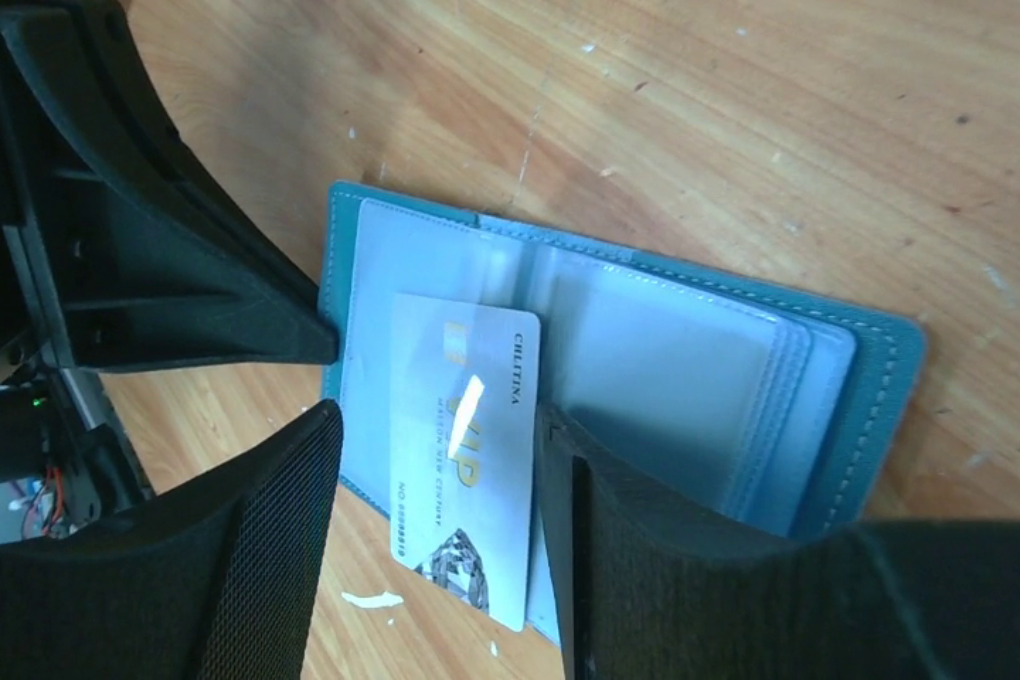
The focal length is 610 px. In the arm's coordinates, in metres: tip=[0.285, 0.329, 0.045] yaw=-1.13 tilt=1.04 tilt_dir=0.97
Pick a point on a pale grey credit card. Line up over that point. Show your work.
Pale grey credit card: pixel (462, 346)
Where the gripper would land: (480, 409)
Error right in the picture ≈ -0.007 m
Error up in the picture ≈ 0.016 m
Picture right, in the arm's axes = (cos(yaw), sin(yaw)) = (cos(-1.13), sin(-1.13)) = (0.427, -0.904)
Picture up, in the arm's axes = (-sin(yaw), cos(yaw)) = (0.904, 0.427)
Move = error right × picture right + error up × picture up = -0.007 × (0.427, -0.904) + 0.016 × (0.904, 0.427) = (0.011, 0.013) m
Goal = tip + move = (0.285, 0.329) + (0.011, 0.013) = (0.296, 0.342) m
Length of the move = √(0.011² + 0.013²) = 0.017 m
Already lined up (within 0.02 m)? 0.017 < 0.02, so yes
